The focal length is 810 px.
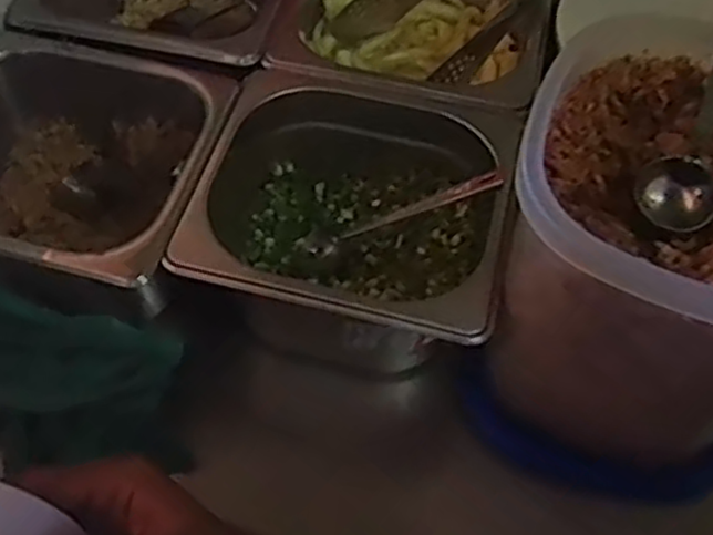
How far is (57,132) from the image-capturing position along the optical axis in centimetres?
54.6

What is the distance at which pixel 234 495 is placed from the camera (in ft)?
1.666

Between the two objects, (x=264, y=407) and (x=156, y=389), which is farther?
(x=264, y=407)

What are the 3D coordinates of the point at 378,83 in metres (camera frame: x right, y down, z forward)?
(0.013, -0.114, 0.498)

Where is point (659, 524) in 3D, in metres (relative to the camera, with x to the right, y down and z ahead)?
(0.171, 0.145, 0.466)

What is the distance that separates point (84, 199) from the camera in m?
0.544

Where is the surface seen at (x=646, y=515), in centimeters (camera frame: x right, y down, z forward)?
(16.3, 14.0, 46.5)

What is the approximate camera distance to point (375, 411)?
49.1 centimetres

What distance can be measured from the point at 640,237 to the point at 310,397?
223 mm

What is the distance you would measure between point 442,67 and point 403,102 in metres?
0.113

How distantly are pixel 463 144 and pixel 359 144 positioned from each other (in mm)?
71

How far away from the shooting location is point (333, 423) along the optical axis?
49.8 centimetres

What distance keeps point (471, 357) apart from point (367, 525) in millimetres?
128

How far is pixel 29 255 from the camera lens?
0.410m

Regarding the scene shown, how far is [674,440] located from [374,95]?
0.852 ft

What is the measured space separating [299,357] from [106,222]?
0.168 metres

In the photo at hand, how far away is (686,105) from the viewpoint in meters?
0.406

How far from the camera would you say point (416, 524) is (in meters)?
0.493

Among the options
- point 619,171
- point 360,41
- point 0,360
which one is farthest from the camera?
point 360,41

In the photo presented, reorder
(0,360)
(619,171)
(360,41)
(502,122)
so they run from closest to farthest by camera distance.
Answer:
(619,171)
(0,360)
(502,122)
(360,41)

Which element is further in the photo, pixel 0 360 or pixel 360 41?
pixel 360 41

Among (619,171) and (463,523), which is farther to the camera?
(463,523)

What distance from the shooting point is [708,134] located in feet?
1.328
